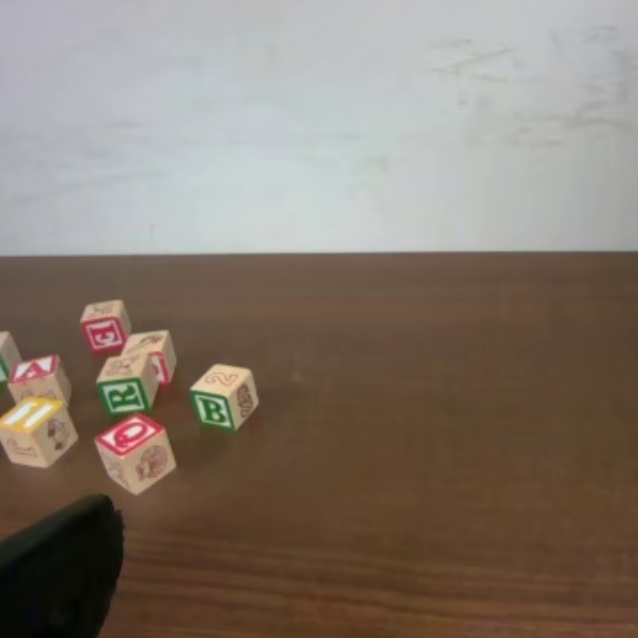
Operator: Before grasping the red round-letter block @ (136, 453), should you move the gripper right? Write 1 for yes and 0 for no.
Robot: 0
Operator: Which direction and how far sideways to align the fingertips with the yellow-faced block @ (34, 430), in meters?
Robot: Close to 0.22 meters left.
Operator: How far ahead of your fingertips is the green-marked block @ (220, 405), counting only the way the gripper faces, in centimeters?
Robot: I'd say 24 centimeters.
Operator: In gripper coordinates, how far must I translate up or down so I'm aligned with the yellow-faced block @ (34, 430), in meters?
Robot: The TCP, moving up or down in the gripper frame to center on the yellow-faced block @ (34, 430), needs to go 0.14 meters down.
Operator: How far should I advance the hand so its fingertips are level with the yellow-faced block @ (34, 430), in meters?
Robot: 0.21 meters forward.
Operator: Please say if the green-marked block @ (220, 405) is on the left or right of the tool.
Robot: Should be left.
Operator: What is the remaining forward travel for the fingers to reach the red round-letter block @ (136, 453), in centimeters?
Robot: 19 centimeters more.
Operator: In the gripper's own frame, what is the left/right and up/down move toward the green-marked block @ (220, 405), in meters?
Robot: The alignment correction needed for the green-marked block @ (220, 405) in the gripper frame is 0.11 meters left and 0.14 meters down.
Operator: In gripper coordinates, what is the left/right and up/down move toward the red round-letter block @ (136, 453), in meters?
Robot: Move the gripper 0.15 meters left and 0.14 meters down.
